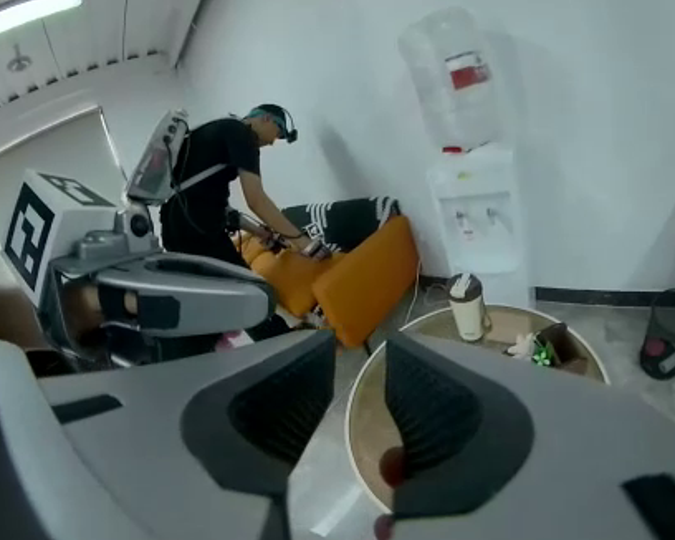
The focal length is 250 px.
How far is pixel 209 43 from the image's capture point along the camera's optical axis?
64.10 inches

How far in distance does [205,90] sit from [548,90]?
9.792 ft

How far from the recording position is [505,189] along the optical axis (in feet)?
2.03

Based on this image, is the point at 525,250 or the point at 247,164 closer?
the point at 525,250

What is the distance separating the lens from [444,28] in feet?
1.53

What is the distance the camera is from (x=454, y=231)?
840mm

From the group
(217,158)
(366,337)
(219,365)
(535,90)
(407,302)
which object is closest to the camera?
(219,365)

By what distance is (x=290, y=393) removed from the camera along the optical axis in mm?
85

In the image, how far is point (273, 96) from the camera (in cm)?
148.9

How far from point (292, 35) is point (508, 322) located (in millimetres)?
1778

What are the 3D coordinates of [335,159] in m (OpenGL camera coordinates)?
(-0.025, 0.685, -1.458)

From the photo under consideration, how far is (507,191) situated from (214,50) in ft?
8.63

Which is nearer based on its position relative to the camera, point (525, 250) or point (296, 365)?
point (296, 365)

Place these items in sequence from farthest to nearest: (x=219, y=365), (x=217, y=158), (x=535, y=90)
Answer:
(x=217, y=158) > (x=535, y=90) > (x=219, y=365)

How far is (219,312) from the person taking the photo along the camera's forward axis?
0.14m

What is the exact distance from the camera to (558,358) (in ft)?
1.20

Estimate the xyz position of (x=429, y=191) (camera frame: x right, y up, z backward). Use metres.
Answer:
(0.460, 0.384, -1.147)

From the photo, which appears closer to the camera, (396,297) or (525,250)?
(525,250)

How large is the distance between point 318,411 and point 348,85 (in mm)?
1391

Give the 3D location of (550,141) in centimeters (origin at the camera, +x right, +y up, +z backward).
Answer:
(77.9, 43.3, -63.6)

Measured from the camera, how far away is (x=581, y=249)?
30.80 inches

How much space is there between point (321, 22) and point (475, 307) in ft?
4.85

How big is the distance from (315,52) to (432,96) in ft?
2.94
